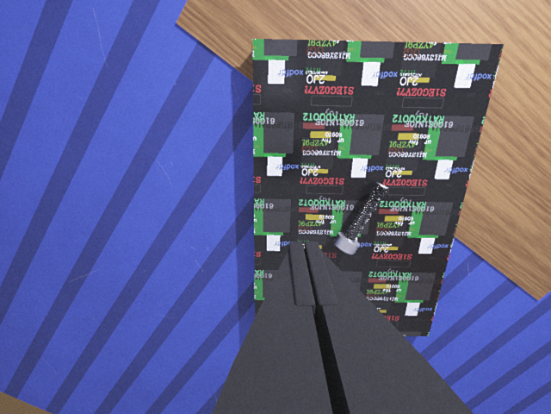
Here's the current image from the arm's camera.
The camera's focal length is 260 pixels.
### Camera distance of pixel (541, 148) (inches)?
That's 8.2 in.

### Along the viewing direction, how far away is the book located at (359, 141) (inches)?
About 7.7 in from the camera.

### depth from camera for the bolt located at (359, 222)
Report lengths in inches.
Around 8.0 in.

